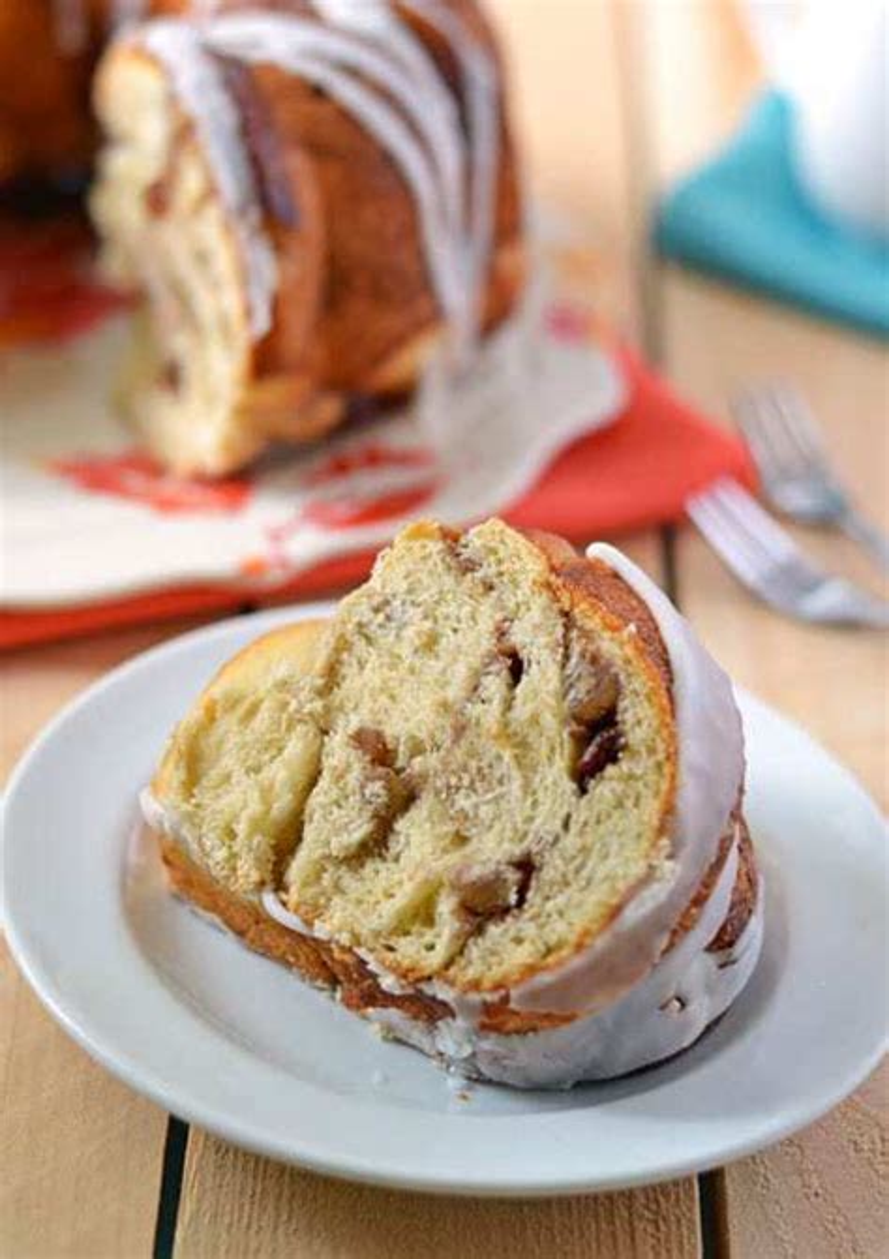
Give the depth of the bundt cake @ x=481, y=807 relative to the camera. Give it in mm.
Approx. 655 millimeters

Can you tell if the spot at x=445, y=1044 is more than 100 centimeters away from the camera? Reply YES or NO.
NO

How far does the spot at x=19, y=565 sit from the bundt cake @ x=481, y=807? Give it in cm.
Approx. 26.9 centimeters

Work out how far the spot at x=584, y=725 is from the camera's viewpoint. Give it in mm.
Approx. 653 millimeters

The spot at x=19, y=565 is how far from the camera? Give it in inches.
Approx. 35.0 inches

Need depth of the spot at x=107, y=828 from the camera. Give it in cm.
Approx. 71.4 centimeters

